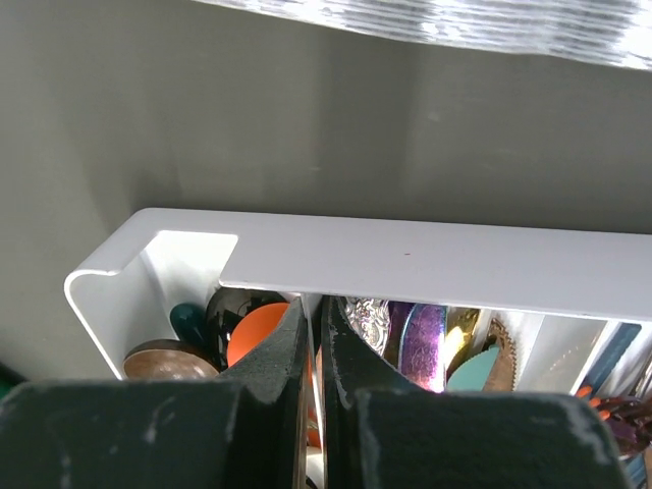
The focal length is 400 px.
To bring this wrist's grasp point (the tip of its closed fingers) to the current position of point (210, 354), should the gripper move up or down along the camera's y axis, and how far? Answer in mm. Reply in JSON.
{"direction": "down", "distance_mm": 22}

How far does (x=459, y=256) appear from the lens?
0.117 meters

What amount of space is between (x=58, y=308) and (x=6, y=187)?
7.2 centimetres

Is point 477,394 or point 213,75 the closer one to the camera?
point 477,394

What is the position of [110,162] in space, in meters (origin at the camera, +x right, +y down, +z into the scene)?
(-0.076, -0.030, 0.140)

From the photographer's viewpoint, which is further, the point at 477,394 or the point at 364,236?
the point at 364,236

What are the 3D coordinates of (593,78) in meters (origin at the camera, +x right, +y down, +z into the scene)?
(0.065, -0.041, 0.096)

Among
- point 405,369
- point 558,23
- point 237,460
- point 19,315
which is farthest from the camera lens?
point 19,315

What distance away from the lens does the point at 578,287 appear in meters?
0.105

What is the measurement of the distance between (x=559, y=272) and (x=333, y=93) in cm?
8.0

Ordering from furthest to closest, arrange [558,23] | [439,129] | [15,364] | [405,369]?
1. [15,364]
2. [405,369]
3. [439,129]
4. [558,23]

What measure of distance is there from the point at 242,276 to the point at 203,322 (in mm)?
57

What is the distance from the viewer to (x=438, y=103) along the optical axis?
4.20 inches

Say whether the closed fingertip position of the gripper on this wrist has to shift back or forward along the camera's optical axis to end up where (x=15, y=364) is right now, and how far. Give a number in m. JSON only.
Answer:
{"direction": "forward", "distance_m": 0.104}

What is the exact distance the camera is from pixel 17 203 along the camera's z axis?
0.533 ft

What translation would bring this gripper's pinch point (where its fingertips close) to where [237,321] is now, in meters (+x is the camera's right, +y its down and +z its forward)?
(-0.030, 0.008, 0.003)

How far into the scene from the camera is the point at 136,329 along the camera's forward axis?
0.510ft

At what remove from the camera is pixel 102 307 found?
5.45 inches

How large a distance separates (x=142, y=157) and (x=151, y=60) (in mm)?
34

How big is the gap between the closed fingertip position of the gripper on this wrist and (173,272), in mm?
58

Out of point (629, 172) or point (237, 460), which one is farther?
point (629, 172)

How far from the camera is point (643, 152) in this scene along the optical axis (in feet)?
0.341

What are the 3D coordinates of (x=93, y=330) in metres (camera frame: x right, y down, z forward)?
(-0.080, 0.029, 0.137)

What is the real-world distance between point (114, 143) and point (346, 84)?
83 millimetres

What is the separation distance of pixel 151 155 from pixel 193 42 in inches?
1.68

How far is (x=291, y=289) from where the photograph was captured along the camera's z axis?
0.113 m

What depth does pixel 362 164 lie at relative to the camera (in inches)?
4.81
